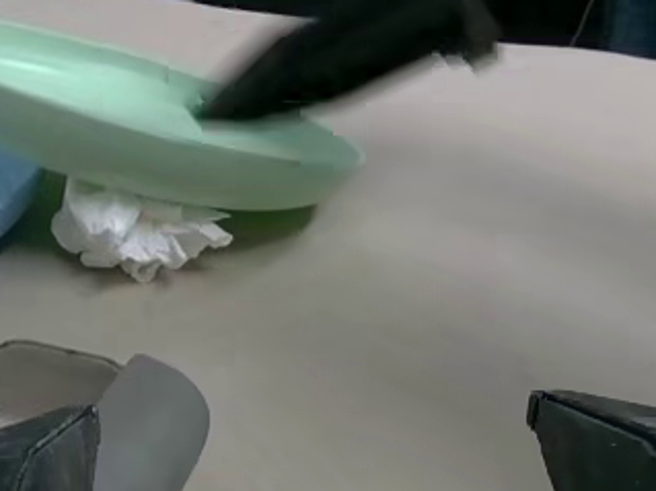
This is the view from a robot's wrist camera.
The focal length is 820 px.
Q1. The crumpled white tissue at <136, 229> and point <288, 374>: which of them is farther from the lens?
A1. crumpled white tissue at <136, 229>

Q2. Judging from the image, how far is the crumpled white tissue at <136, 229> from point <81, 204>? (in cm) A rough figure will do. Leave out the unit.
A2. 2

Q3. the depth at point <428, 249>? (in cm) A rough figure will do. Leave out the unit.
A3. 30

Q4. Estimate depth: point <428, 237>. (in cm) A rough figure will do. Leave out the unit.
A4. 31

